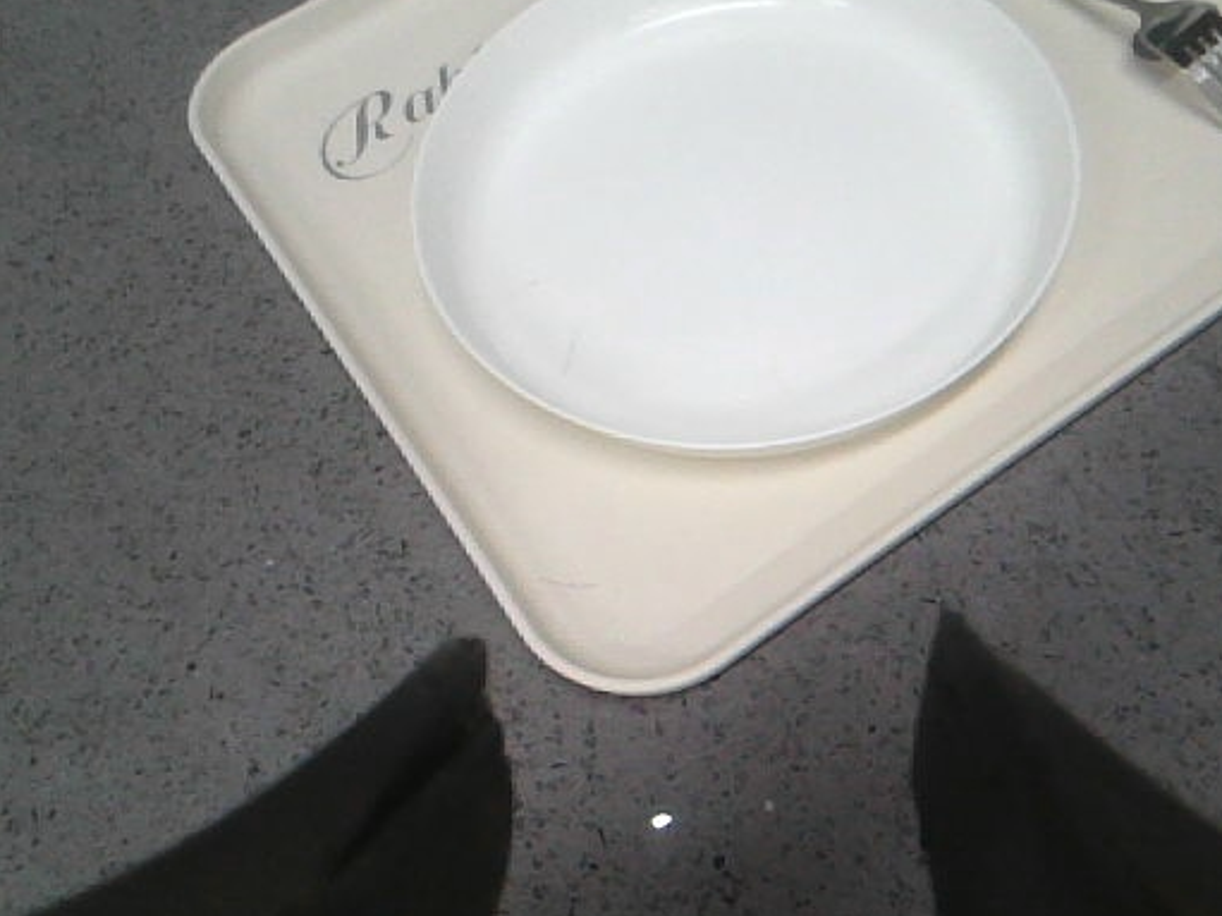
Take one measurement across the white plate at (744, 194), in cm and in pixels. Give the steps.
Physical size ≈ 18.1 cm
Edge pixels: (414, 193), (1074, 193)
Size in pixels = 1074 − 414 = 660 px
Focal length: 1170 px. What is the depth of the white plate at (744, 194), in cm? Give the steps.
Distance from the camera = focal length × physical size / size in pixels = 1170 × 18.1 / 660 = 32.1 cm
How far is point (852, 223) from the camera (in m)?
0.331
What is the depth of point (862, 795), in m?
0.257
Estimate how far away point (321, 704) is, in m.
0.281
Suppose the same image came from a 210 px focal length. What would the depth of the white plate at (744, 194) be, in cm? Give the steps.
Distance from the camera = focal length × physical size / size in pixels = 210 × 18.1 / 660 = 5.8 cm
